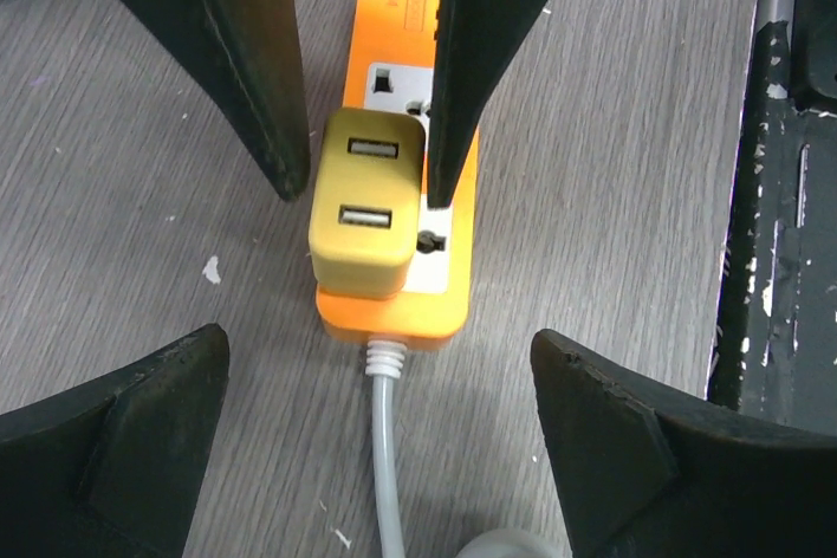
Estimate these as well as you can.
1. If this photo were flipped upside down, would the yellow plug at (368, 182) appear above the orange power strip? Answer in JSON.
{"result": "no"}
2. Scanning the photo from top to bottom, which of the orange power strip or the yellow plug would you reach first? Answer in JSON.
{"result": "the yellow plug"}
